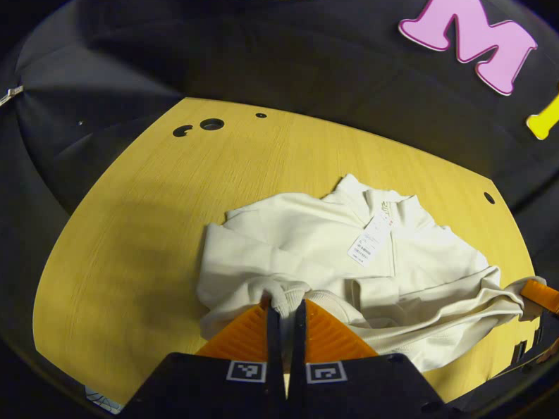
* **viewer distance to the spot at (295, 271):** 26.9 cm
* **depth of the cream garment near (333, 263):** 29.2 cm
* **the wooden table near (134, 241) depth from viewpoint:** 26.8 cm
* **the wooden table near (134, 241) ↔ the cream garment near (333, 263) distance:** 27.9 cm
* **the spot at (383, 305) / the spot at (295, 271) distance:** 12.3 cm
